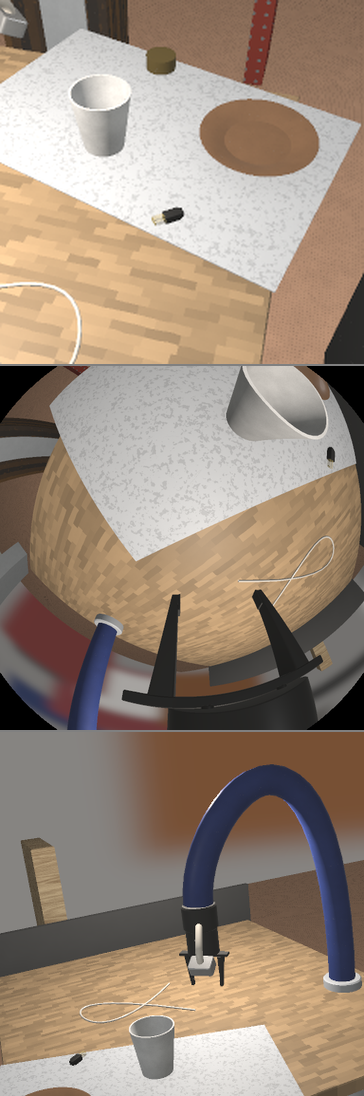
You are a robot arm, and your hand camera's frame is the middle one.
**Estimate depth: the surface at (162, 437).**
12.5 centimeters

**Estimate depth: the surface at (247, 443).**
12.3 centimeters

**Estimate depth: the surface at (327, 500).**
14.4 centimeters

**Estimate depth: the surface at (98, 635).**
25.7 centimeters

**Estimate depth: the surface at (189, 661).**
49.3 centimeters

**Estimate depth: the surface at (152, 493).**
16.0 centimeters

